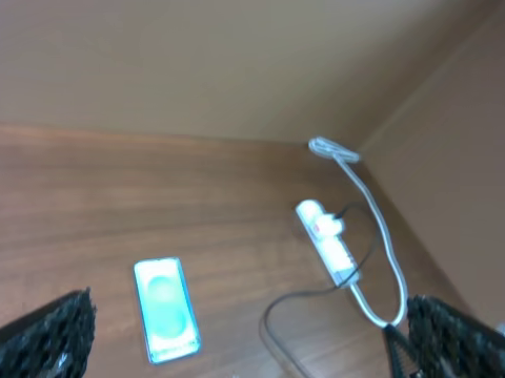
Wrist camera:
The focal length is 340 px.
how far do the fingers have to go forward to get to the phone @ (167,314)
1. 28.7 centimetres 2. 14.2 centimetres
1
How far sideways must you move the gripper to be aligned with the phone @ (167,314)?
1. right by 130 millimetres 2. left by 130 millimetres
2
